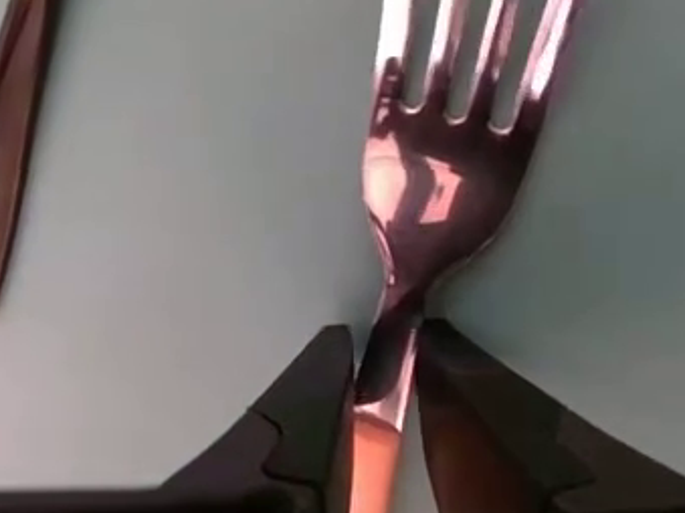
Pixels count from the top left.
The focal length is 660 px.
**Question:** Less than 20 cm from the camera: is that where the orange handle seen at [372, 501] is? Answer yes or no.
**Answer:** Yes.

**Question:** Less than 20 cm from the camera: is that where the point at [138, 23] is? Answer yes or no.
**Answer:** Yes.

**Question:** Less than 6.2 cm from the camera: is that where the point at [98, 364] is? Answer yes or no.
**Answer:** No.

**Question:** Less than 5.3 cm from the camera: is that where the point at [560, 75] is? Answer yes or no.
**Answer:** No.

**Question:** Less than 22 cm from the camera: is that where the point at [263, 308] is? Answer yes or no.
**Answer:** Yes.

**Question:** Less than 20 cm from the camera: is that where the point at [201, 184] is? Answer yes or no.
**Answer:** Yes.

